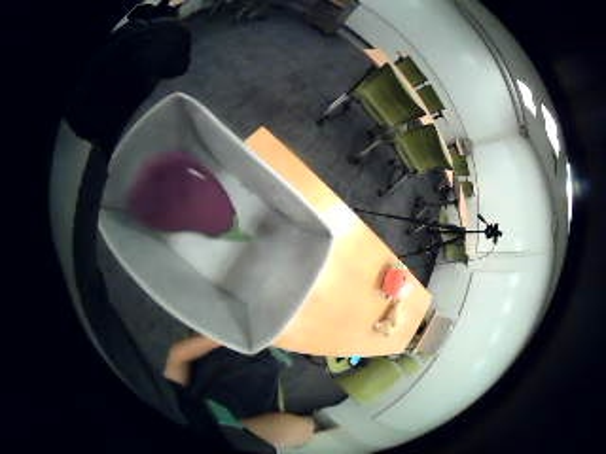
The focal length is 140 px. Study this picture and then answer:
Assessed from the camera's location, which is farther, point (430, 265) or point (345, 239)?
point (430, 265)

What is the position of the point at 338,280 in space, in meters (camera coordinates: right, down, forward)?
(0.094, 0.193, 0.413)

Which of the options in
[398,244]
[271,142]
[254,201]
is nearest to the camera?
[254,201]

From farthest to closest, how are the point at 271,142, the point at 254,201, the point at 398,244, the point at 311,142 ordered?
the point at 398,244, the point at 311,142, the point at 271,142, the point at 254,201

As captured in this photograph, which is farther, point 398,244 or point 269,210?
point 398,244

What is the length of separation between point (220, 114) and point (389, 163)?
1956mm

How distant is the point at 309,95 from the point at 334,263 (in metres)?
1.71

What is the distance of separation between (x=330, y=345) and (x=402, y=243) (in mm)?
1834

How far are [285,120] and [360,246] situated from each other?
125.3 cm

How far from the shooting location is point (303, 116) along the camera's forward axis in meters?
1.21

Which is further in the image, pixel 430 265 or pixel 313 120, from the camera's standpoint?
pixel 430 265

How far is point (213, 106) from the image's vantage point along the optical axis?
2.788ft

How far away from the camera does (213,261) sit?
9.47 inches

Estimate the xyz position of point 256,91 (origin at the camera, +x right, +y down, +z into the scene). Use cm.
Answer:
(-48.6, -121.3, 102.0)

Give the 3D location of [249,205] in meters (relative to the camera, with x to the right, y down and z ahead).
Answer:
(-0.118, -0.027, 0.275)

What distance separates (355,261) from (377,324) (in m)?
0.33

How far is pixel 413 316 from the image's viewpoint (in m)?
0.64

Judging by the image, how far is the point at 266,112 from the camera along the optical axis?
3.452 ft

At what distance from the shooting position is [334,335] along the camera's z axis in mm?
404

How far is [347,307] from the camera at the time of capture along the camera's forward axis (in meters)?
0.43

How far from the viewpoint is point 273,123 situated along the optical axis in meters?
1.08

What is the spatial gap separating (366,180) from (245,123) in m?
1.31

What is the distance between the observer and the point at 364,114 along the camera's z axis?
5.243 feet
